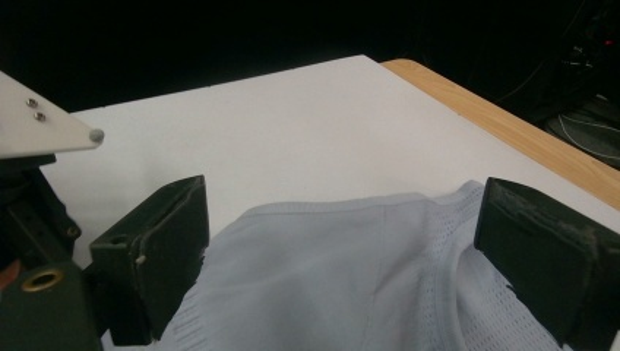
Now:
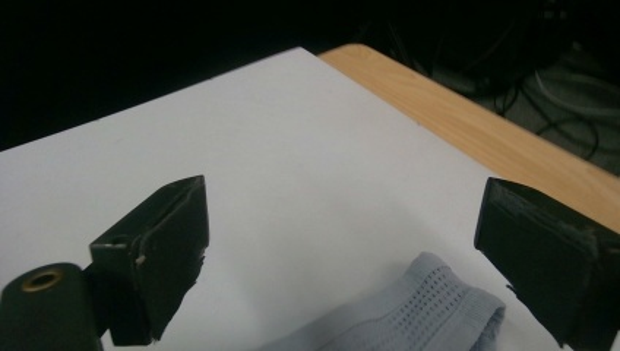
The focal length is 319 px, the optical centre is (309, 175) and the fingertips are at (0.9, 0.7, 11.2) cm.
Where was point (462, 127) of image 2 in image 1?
[493, 124]
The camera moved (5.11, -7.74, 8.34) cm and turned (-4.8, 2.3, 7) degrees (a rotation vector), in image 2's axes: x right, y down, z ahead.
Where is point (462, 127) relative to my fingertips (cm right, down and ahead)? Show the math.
Same point in image 1: (493, 124)
Lens distortion: small
With the camera's turn undone = (493, 124) rotated by (4.8, -2.3, -7) degrees = (471, 76)
Parallax in y = 76 − 127 = -51 px
Pixels from centre = 76 − 175 = -99 px
Depth = (focal length × move down − pixels from centre × move ahead) / parallax = (319 × (-7.74) − (-99) × 8.34) / (-51) = (-2469.06 − (-825.66)) / (-51) = -1643.4 / (-51) = 32.2 cm
Right of the camera ≈ 15.6 cm
Down from the camera ≈ -4.8 cm
Offset = (right, down, depth) − fingertips = (15.6, -4.8, 32.2) − (0.9, 0.7, 11.2) = (14.7, -5.5, 21.0) cm
Would closing now pinch that exact spot? no
